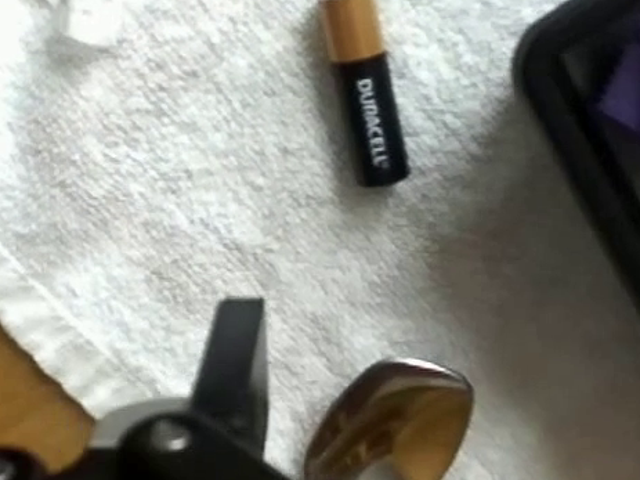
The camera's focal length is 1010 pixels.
Input: Please report the distance between the lens and point (x=104, y=199). Use cm. Roughly is fine. Return JSON.
Output: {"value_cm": 26}
Input: Estimate the real-world distance between point (x=307, y=392) and point (x=506, y=39). Use cm. Roughly is fine. Return JSON.
Output: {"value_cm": 11}
Input: Could you check which is nearer to the camera, point (x=437, y=389) or point (x=534, y=109)? Return JSON.
Output: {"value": "point (x=534, y=109)"}
Input: How much distance lies between point (x=437, y=389) and point (x=485, y=421), point to point? Use cm. Roughly is fine. Return JSON.
Output: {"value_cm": 3}
Input: I need to know if point (x=506, y=39) is closer than 40 centimetres to the camera. Return JSON.
Output: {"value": true}
Input: Distance, point (x=534, y=109) to point (x=483, y=249)? Use cm. Roughly is fine. Return JSON.
Output: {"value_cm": 7}
